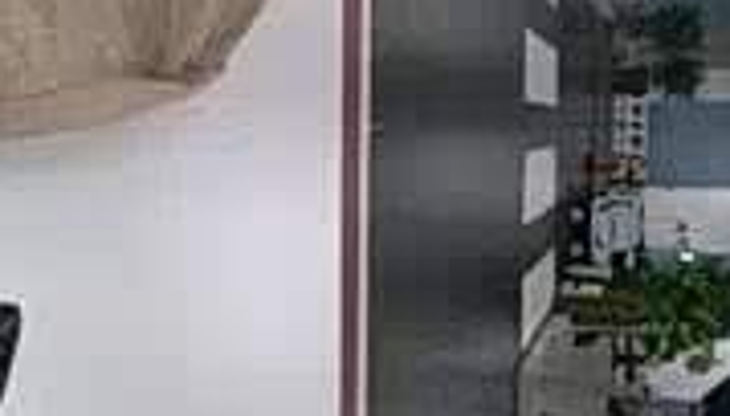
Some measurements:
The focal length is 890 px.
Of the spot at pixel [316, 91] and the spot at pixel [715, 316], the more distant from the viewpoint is the spot at pixel [715, 316].
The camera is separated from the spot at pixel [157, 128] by 389 millimeters.
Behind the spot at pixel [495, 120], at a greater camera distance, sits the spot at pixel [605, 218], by 3914 millimeters.
